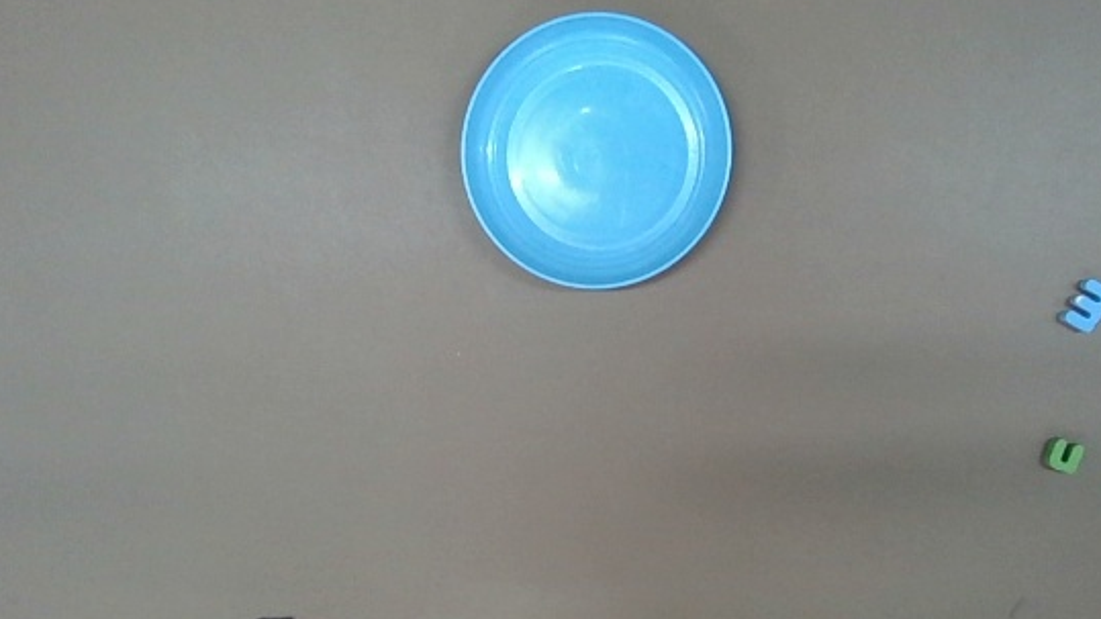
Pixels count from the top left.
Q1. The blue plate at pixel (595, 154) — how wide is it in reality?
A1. roughly 7.9 inches

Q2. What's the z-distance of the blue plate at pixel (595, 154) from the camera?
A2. roughly 23.8 inches

